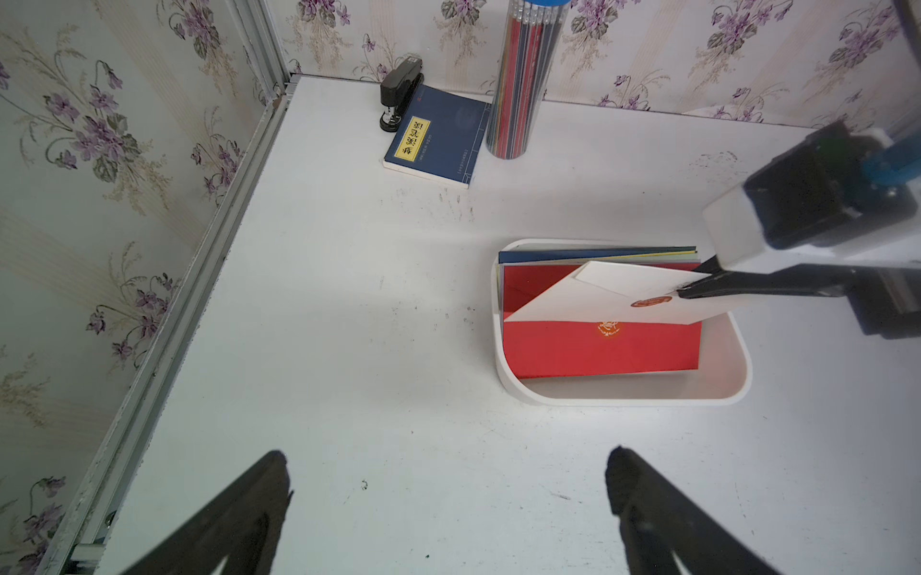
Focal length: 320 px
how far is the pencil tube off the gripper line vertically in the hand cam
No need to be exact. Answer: Up 109mm.
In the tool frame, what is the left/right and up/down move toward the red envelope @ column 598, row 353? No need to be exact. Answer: Right 145mm; down 119mm.
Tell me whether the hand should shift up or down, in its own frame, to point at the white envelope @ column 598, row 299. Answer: Down.
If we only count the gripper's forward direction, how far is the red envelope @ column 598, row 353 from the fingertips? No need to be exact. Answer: 199mm.
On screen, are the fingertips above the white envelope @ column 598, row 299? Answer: No.
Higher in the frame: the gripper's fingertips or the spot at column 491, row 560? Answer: The gripper's fingertips.
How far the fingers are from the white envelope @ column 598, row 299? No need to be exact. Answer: 207mm.
